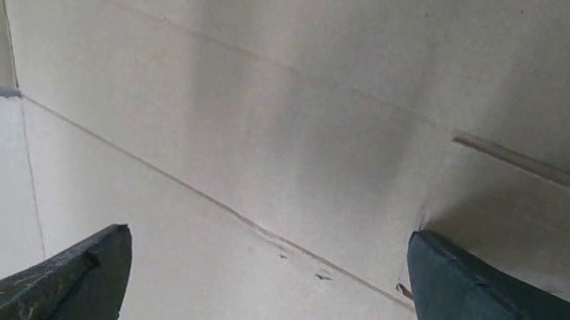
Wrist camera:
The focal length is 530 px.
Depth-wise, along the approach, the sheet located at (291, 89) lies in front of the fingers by 4 centimetres.
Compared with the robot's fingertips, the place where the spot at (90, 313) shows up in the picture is lower.
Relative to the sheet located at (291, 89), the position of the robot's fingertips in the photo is lower.
